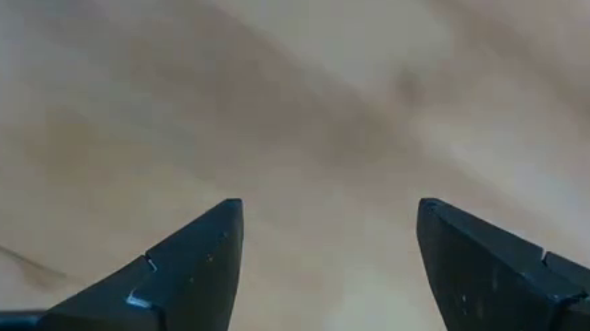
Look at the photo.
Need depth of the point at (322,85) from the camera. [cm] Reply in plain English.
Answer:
The distance from the camera to the point at (322,85) is 11.9 cm.
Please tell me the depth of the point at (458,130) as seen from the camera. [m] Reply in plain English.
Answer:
From the lens, the point at (458,130) is about 0.131 m away.
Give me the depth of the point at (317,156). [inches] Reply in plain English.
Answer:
The point at (317,156) sits 5.0 in from the camera.
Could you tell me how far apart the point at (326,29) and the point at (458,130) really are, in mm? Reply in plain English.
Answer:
The point at (326,29) and the point at (458,130) are 52 mm apart.
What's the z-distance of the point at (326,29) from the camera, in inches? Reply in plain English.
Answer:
The point at (326,29) lies at roughly 4.5 in from the camera.
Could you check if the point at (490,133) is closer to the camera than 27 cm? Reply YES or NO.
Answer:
YES
